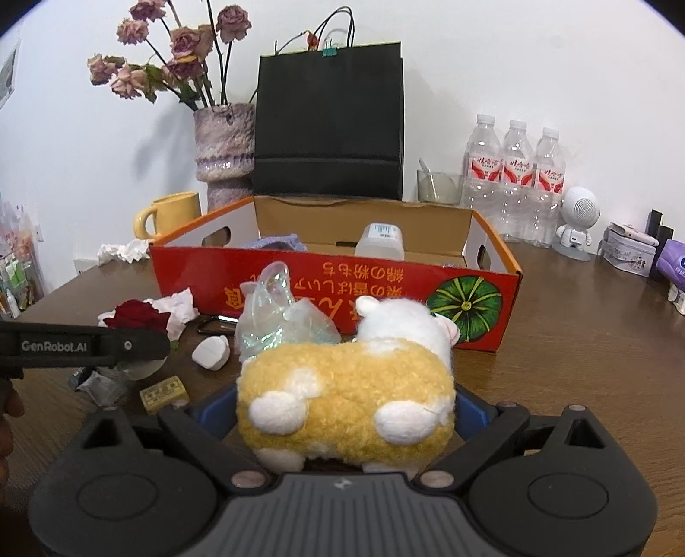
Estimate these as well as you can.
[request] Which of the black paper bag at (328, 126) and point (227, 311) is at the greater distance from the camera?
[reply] The black paper bag at (328, 126)
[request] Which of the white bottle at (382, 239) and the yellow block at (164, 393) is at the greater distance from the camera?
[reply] The white bottle
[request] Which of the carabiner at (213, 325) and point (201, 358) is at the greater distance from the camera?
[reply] The carabiner at (213, 325)
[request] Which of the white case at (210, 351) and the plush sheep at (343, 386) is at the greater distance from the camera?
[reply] The white case
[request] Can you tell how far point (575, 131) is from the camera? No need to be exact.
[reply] Approx. 0.45 metres
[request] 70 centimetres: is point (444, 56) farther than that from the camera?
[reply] No
